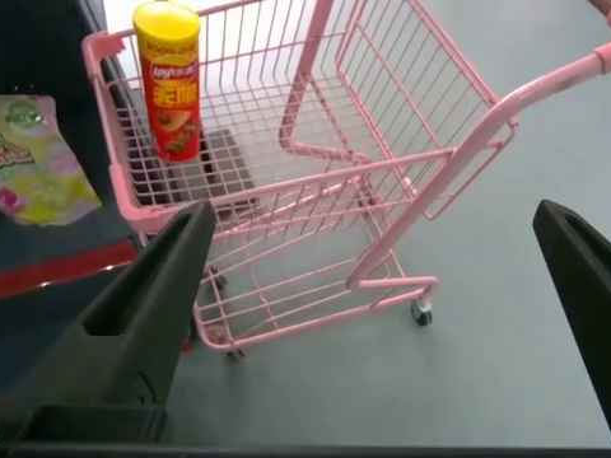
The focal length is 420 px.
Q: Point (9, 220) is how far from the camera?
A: Roughly 26.6 in
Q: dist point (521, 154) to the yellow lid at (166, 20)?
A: Roughly 53.6 in
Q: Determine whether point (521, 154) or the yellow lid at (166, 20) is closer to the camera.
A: The yellow lid at (166, 20)
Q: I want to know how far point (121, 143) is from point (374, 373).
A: Roughly 32.3 in
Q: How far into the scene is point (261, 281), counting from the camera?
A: Roughly 44.6 in
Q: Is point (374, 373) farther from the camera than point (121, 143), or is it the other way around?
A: Point (374, 373)
